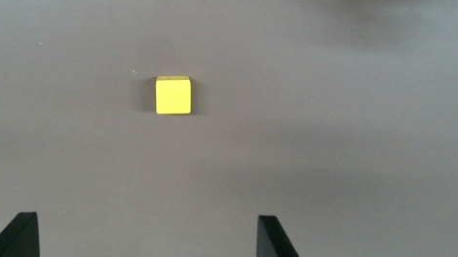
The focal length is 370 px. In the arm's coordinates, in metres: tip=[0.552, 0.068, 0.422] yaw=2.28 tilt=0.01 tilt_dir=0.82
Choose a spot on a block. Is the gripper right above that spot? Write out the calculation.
Block: at (174, 96)
Where the gripper would land: (165, 97)
Offset right in the picture: about 0.012 m
Offset up in the picture: about 0.000 m
Picture right, in the arm's axes = (cos(yaw), sin(yaw)) = (cos(2.28), sin(2.28)) = (-0.651, 0.759)
Picture up, in the arm's axes = (-sin(yaw), cos(yaw)) = (-0.759, -0.651)
Move = offset right * picture right + offset up * picture up = 0.012 * (-0.651, 0.759) + 0.000 * (-0.759, -0.651) = (-0.008, 0.009) m
Target = tip + move = (0.552, 0.068) + (-0.008, 0.009) = (0.544, 0.077) m
Distance to move = sqrt((-0.008)^2 + 0.009^2) = 0.012 m
Lined up (within 0.02 m)? 0.012 < 0.02, so yes
